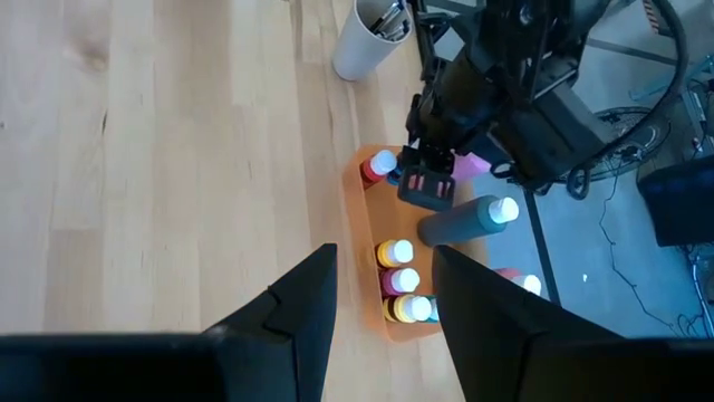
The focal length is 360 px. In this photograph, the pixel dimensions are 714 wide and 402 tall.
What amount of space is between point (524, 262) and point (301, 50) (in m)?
1.642

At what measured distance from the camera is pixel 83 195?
393 mm

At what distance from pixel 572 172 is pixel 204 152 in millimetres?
404

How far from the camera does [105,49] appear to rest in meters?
0.441

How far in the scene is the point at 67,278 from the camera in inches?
14.54

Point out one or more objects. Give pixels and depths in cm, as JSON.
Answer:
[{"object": "grey bottle", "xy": [469, 218], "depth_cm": 46.1}]

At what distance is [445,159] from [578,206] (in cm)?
207.2

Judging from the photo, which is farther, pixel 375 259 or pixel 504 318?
pixel 375 259

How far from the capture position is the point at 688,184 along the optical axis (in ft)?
7.038

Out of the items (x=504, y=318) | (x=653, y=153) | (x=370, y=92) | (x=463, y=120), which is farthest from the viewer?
(x=653, y=153)

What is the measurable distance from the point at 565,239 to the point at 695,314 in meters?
1.177

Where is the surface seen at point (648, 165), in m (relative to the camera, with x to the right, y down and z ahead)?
(1.995, -0.220, 2.439)

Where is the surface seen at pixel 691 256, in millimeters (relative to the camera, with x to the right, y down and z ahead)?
(2228, 385, 2383)

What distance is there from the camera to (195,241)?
1.408ft

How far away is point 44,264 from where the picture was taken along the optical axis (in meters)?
0.364

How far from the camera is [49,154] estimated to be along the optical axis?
0.390 metres

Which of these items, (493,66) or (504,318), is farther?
(493,66)

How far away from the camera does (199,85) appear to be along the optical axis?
478 mm
